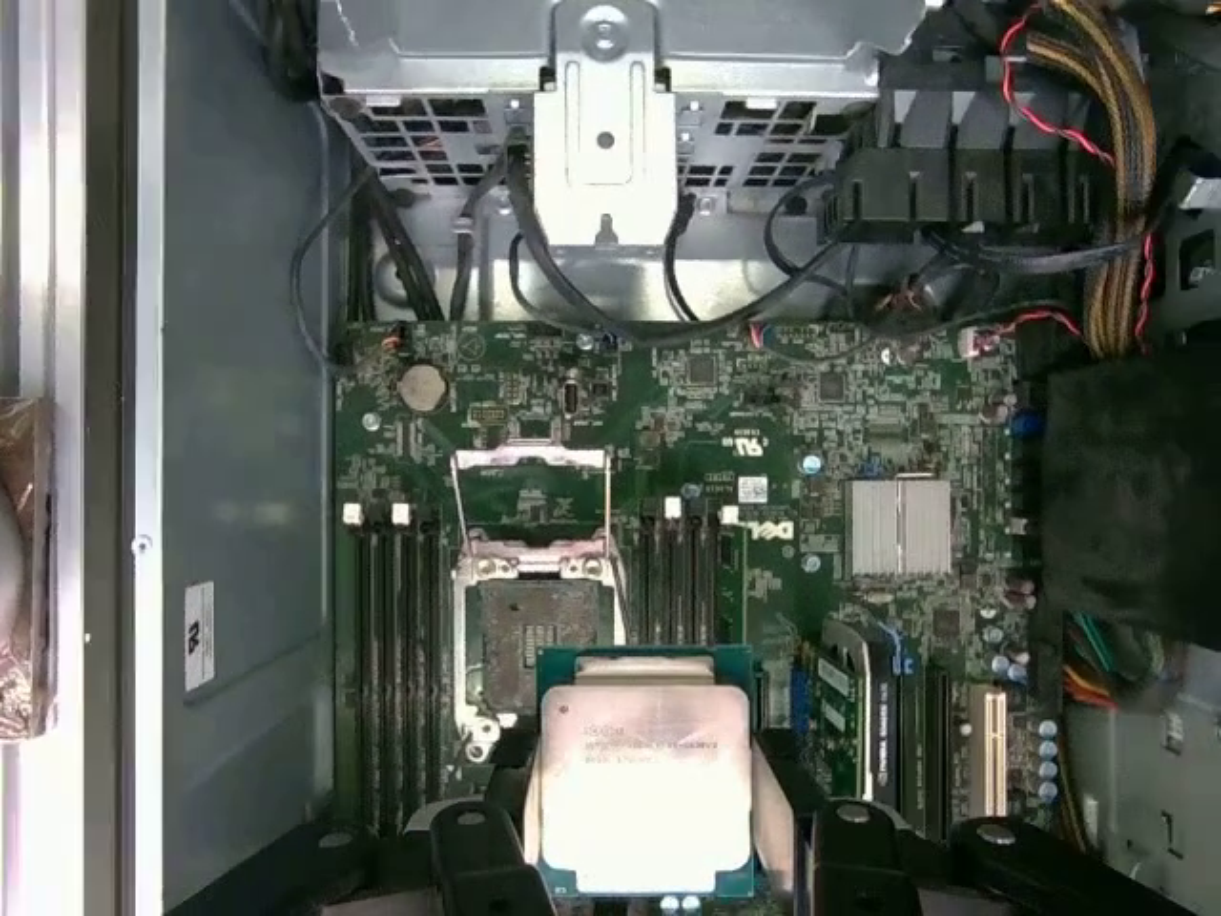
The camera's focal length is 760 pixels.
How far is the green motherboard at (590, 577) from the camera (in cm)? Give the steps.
Real size ≈ 30.1 cm
Edges: (334, 578), (1010, 576)
Size in pixels = √((1010 - 334)² + (578 - 576)²) = 676 px
Distance = focal length × real size / size in pixels = 760 × 30.1 / 676 = 33.8 cm
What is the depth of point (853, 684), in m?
0.27
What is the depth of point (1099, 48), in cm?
24.5
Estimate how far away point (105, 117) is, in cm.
18.5
